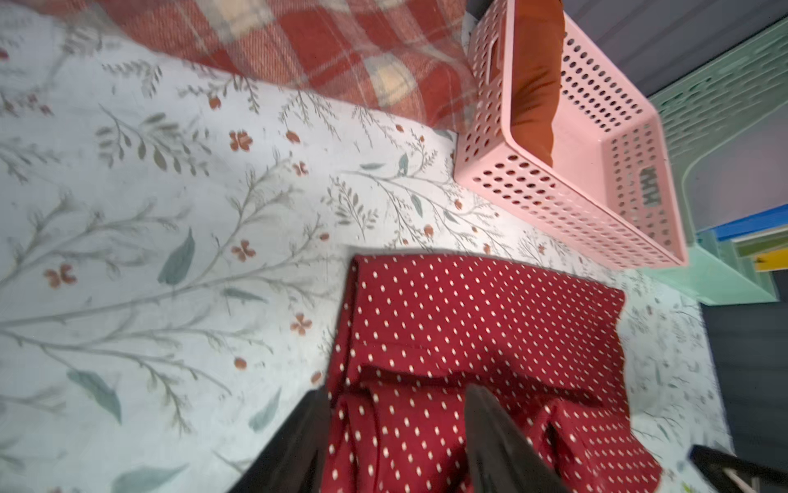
can u tell if the pink basket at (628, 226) is left or right of gripper
The lateral correction needed for the pink basket is to the right.
Measured only along the gripper's pointing direction, how far away from the fingertips is the pink basket? Measure in millimetres.
The pink basket lies ahead of the gripper tips, along the gripper axis, by 223 mm.
